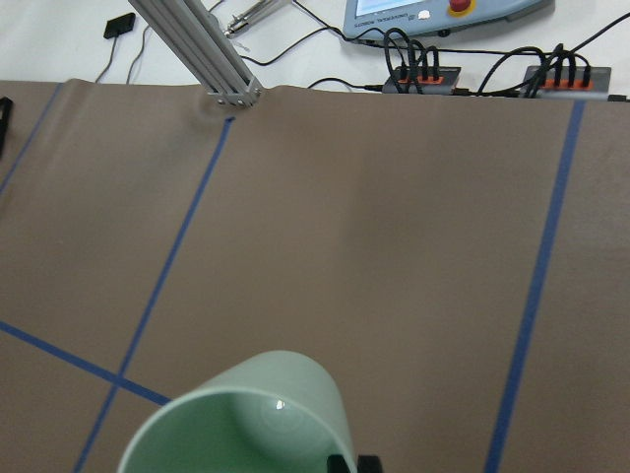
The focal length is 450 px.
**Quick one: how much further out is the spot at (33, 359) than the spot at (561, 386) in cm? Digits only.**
21.3

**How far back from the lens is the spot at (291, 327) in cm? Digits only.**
46.5

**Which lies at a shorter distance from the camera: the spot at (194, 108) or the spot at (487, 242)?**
spot at (487, 242)

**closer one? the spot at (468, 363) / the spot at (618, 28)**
spot at (468, 363)

